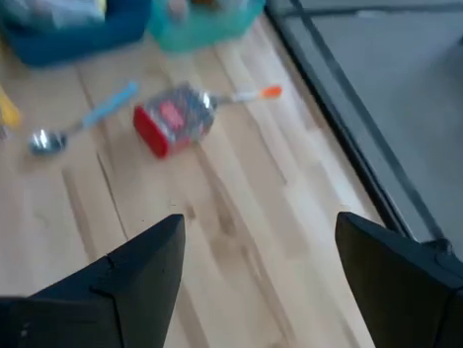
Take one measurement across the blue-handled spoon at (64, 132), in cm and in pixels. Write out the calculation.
Real span: about 13.8 cm
Opposite edges: (30, 151), (129, 99)
Span in the image = sqrt((129 - 30)^2 + (151 - 99)^2) = 112 px
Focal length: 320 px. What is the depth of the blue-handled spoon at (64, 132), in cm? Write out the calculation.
Depth = focal length * real span / span in the image = 320 * 13.8 / 112 = 39.4 cm
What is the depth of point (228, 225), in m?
0.415
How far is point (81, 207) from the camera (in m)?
0.366
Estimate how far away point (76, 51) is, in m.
0.426
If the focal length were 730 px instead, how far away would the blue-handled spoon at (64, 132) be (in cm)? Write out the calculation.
Depth = focal length * real span / span in the image = 730 * 13.8 / 112 = 89.9 cm
